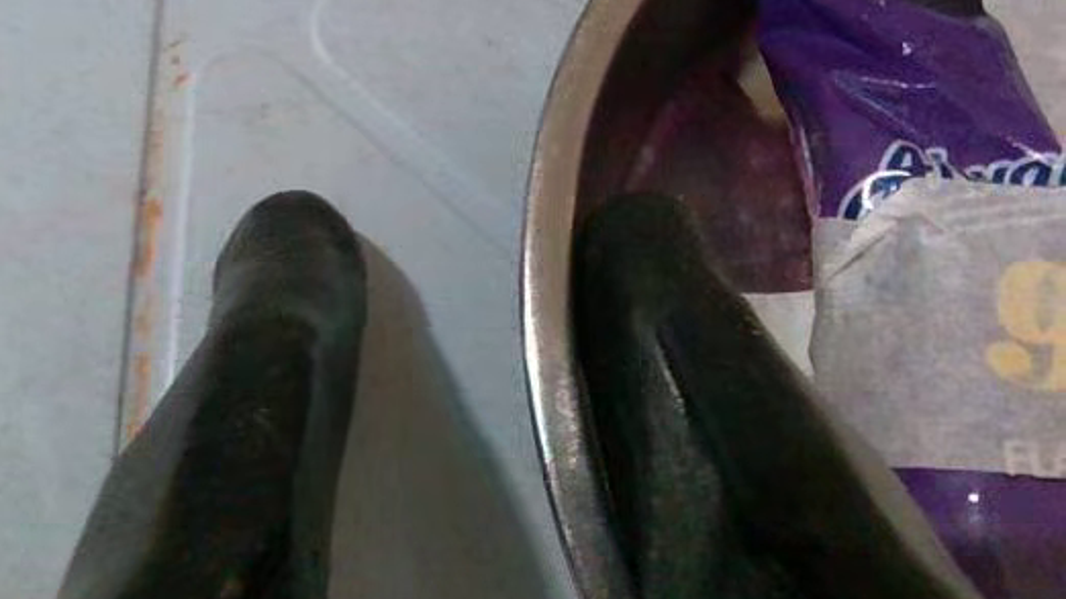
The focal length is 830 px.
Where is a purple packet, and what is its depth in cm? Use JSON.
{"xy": [899, 90], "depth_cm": 12.1}
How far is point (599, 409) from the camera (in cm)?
8.1
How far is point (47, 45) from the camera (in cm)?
11.3
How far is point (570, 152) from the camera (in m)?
0.094
